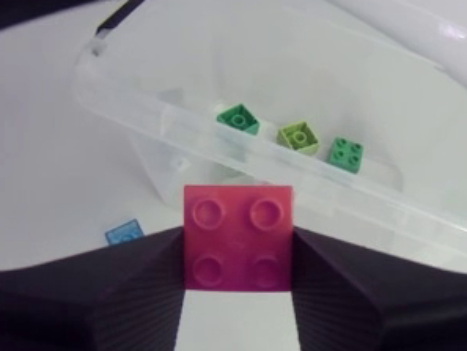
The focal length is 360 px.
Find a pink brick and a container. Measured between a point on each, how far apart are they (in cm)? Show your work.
Pink brick: pixel (238, 233), depth ~ 9.9 cm
Container: pixel (430, 213), depth ~ 14.5 cm
Offset in the image plane ~ 8.7 cm
Depth offset = 14.5 - 9.9 = 4.6 cm
Straight-line distance = sqrt(offset in the image plane**2 + depth offset**2) = sqrt(8.7**2 + 4.6**2) = 9.8 cm
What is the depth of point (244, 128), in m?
0.371
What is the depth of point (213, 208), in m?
0.100
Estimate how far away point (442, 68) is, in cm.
26.7
